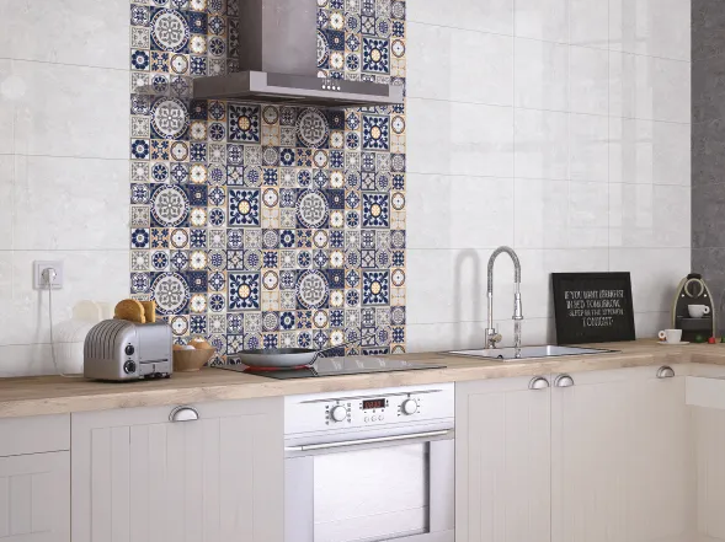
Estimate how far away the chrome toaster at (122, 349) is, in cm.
293.2
